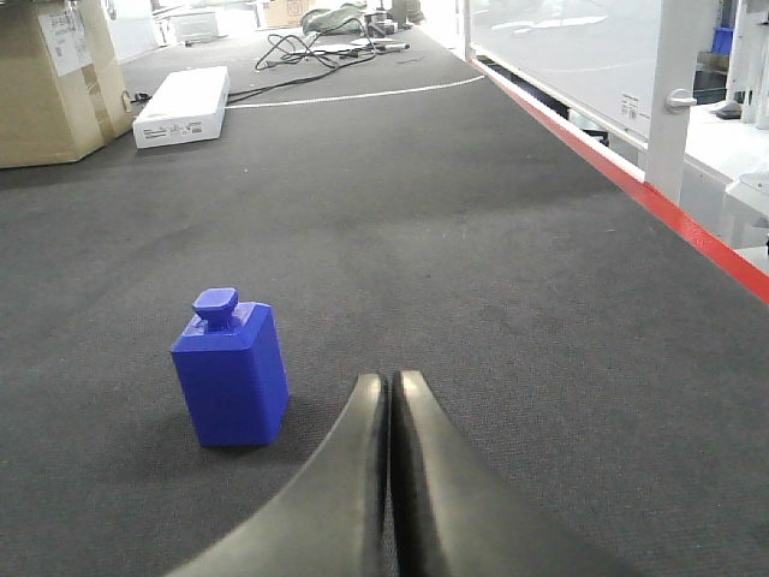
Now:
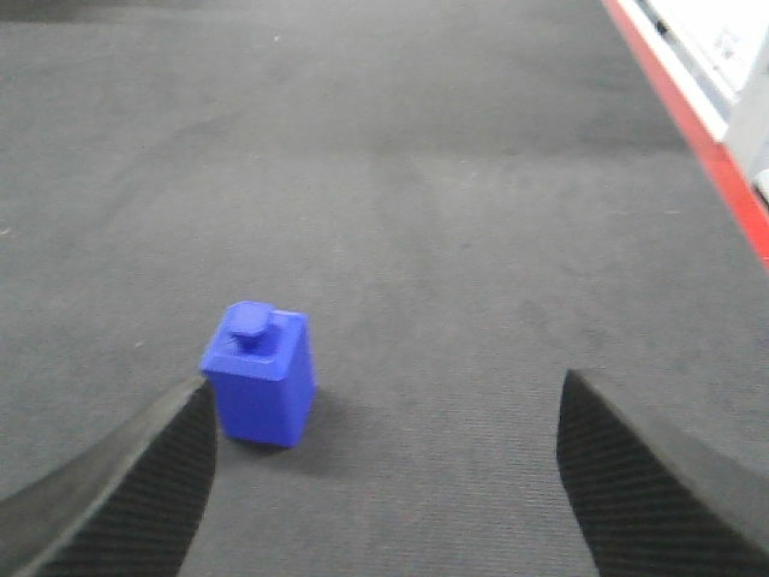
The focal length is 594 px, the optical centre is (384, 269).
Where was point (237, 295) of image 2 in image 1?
hidden
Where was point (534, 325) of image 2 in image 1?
[496, 321]
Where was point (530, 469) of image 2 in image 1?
[507, 426]
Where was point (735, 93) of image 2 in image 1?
[646, 140]
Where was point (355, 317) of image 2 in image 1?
[326, 340]
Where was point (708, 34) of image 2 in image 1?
[614, 106]
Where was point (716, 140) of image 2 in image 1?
[641, 180]
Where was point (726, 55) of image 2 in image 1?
[632, 116]
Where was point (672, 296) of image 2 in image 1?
[621, 284]
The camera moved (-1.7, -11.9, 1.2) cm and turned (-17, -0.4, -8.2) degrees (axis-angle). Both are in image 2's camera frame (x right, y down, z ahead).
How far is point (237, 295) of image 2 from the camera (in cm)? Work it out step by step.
Same point in image 1: hidden, so can't triangulate
Depth ~ 43.8 cm
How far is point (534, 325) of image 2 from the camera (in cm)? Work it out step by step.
Same point in image 1: (496, 321)
Lens distortion: small
Without the rotation = (496, 321) rotated by (17, 0.4, 8.2) degrees = (506, 160)
Disparity in y = 160 - 325 = -165 px
Pixels from centre = 160 - 269 = -109 px
Depth = (focal length * move down - pixels from centre * move ahead) / disparity = (594 * (-11.9) - (-109) * 1.2) / (-165) = (-7068.6 - (-130.8)) / (-165) = -6937.8 / (-165) = 42.0 cm
